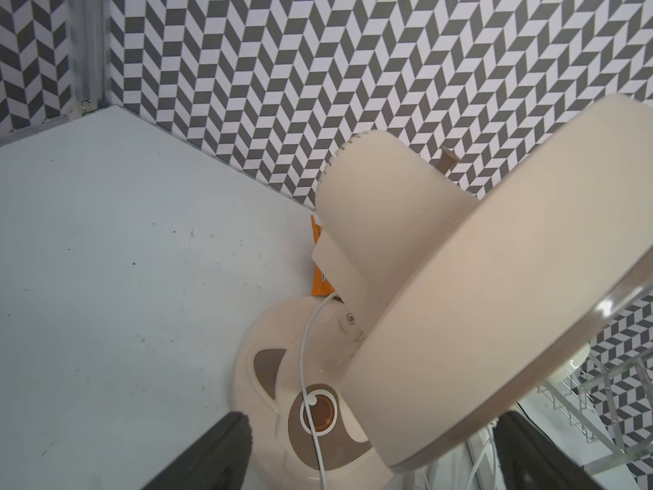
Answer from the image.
Which one is farther, camera-wise: point <581, 128> or point <82, 267>?
point <82, 267>

Which one is farther, camera-wise: point <639, 354> or point <142, 423>?
point <639, 354>

Which one is farther, camera-wise: point <507, 441> or point <165, 75>?
point <165, 75>

How much is the distance from point <165, 75> to point <639, 354>? In cm, please. Leave out the unit.
102.1

